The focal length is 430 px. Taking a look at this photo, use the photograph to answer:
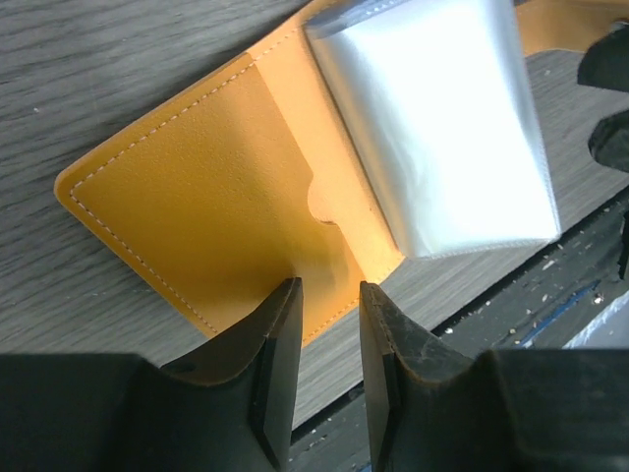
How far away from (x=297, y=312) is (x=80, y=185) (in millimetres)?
67

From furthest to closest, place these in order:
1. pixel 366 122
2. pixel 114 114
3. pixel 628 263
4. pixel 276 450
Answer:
pixel 628 263 → pixel 366 122 → pixel 114 114 → pixel 276 450

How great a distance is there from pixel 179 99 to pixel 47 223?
0.04 m

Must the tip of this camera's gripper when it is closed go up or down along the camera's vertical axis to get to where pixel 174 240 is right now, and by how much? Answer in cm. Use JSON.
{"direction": "up", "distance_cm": 1.8}

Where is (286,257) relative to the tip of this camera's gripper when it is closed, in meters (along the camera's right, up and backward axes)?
(-0.014, 0.012, 0.006)

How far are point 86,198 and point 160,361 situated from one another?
0.06 meters

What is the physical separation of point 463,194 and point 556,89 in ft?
0.34

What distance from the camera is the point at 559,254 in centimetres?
26.4

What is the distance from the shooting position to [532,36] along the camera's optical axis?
0.16 meters

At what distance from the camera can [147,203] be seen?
114 mm

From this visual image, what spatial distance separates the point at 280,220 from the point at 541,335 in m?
0.24

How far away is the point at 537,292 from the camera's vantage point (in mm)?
268

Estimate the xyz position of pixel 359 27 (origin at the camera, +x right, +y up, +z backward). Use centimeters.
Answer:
(1.2, 5.7, -11.4)

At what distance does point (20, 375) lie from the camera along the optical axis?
1.34 inches

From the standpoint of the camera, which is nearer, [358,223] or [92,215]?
[92,215]

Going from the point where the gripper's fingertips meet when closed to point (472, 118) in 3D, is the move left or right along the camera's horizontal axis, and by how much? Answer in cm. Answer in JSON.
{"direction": "right", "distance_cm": 4.4}

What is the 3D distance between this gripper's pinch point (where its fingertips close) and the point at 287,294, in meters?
0.03

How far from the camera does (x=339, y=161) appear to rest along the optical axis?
14.1cm

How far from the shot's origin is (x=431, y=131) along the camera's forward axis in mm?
129

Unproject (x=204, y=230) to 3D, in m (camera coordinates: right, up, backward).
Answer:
(-0.032, 0.002, -0.125)

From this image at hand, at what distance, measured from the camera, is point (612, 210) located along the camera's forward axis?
0.28m

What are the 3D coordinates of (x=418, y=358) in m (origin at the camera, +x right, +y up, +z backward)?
(0.019, -0.023, -0.078)

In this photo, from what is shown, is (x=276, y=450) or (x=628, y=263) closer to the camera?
(x=276, y=450)

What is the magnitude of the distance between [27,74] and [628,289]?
1.400 ft

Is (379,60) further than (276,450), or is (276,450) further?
(379,60)

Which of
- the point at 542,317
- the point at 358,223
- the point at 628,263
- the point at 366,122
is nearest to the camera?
the point at 366,122

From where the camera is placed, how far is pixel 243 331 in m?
0.10
